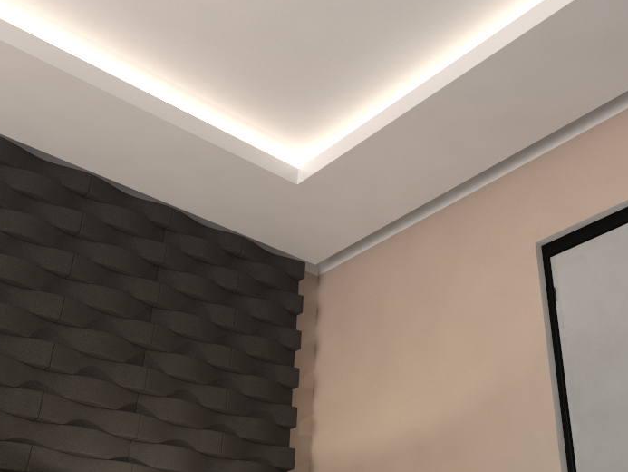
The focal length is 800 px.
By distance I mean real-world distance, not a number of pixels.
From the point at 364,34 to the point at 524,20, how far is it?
63 cm

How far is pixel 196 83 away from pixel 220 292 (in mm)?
1049

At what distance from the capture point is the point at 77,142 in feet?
11.5

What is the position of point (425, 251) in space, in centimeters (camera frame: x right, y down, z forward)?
(54, 8, 381)

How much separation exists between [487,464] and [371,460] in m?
0.70

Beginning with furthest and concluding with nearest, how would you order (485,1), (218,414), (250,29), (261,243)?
(261,243)
(218,414)
(250,29)
(485,1)

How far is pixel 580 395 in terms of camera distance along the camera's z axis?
2.88 meters

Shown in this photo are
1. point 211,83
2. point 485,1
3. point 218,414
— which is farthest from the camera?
point 218,414

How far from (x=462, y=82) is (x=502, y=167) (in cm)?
68

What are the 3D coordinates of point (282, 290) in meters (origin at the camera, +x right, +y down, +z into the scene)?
(-0.16, 0.28, 4.18)

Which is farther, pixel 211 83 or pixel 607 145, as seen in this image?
pixel 211 83

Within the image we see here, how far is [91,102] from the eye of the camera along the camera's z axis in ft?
10.7

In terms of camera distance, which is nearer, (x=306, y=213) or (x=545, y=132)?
(x=545, y=132)

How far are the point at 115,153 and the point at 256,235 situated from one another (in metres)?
0.86

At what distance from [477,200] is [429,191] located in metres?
0.22

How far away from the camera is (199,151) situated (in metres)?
3.51

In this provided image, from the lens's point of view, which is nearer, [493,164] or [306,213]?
[493,164]

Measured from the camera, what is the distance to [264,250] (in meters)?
4.21

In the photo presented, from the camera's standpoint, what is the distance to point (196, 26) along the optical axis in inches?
123

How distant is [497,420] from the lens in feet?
10.2

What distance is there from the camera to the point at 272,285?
4.14 meters

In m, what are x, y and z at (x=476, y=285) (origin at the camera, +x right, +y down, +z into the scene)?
(0.71, 0.22, 3.45)

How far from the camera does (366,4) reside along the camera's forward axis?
116 inches
